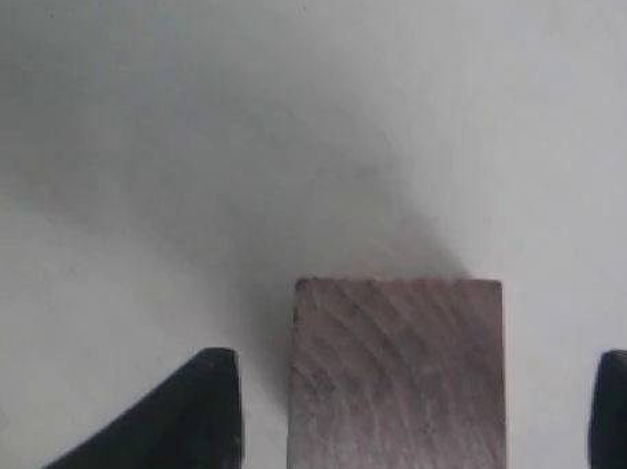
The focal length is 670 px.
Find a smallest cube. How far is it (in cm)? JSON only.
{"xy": [397, 402], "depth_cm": 11.8}
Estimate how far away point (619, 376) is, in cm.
10.6
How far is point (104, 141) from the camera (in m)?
0.162
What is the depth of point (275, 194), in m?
0.161
